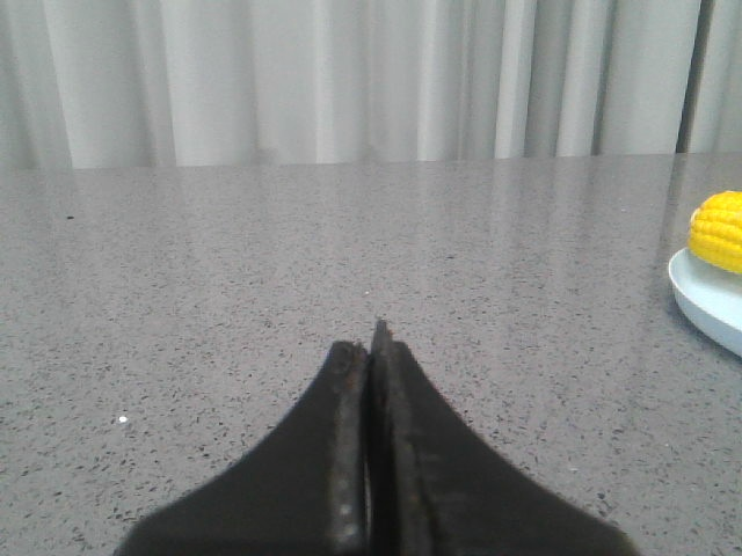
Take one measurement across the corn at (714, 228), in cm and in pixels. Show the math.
True span ~ 4.5 cm
Opposite edges: (714, 195), (714, 264)
Span in pixels = 264 - 195 = 69 px
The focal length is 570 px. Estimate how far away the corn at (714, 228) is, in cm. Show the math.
Distance = focal length * true span / span in pixels = 570 * 4.5 / 69 = 37.2 cm
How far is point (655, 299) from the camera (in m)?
0.358
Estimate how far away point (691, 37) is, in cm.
71.0
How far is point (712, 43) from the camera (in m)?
0.717
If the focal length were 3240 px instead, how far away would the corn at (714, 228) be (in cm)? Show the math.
Distance = focal length * true span / span in pixels = 3240 * 4.5 / 69 = 211.3 cm
